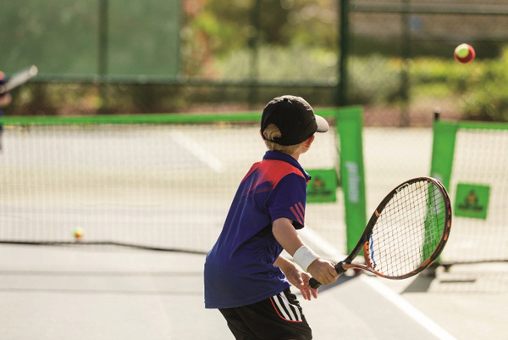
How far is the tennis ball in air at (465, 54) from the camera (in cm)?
1381.2
